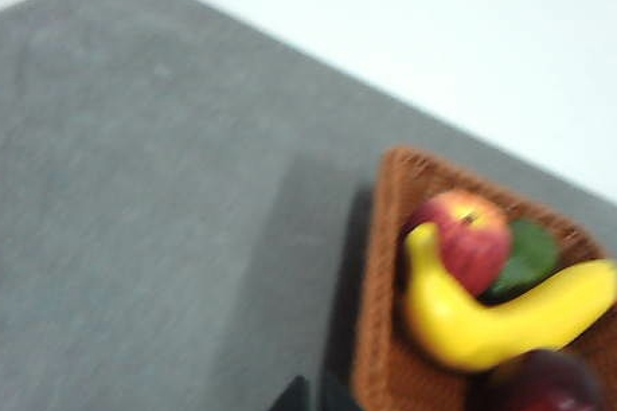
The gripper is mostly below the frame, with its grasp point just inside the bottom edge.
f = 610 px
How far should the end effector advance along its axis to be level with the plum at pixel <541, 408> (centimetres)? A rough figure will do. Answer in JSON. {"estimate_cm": 16}
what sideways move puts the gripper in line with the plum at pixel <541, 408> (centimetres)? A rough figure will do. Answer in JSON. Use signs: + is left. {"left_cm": -11}
